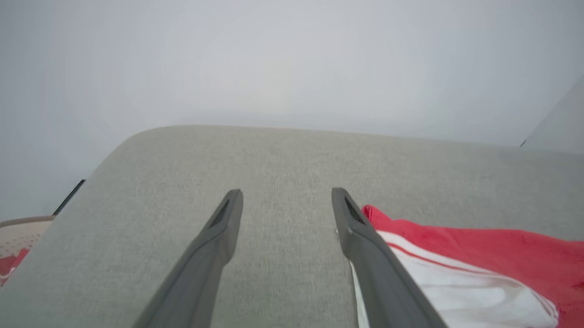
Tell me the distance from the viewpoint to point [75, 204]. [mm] 258 millimetres
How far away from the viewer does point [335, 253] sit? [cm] 21.3 centimetres
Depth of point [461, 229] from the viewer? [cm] 23.3 centimetres
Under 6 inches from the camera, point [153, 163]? No
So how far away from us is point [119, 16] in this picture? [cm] 38.7 centimetres
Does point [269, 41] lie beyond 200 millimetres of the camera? Yes
